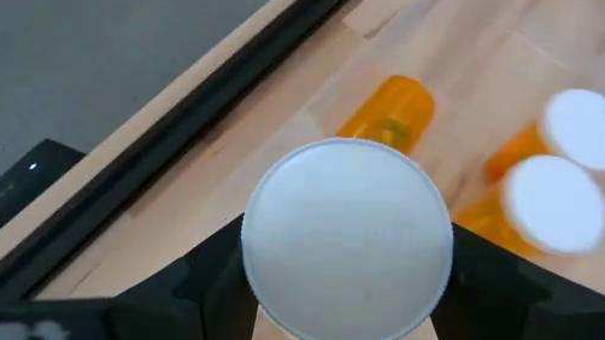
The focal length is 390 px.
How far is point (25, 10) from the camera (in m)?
1.200
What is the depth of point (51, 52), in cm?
115.0
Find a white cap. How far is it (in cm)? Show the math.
Location: (347, 234)
Opposite edges: (242, 245), (452, 245)
Size in the image = 452 - 242 = 210 px
True size ≈ 4.3 cm
Distance from the camera = focal length · true size / size in the image = 390 · 4.3 / 210 = 8.0 cm
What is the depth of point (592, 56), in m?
0.298
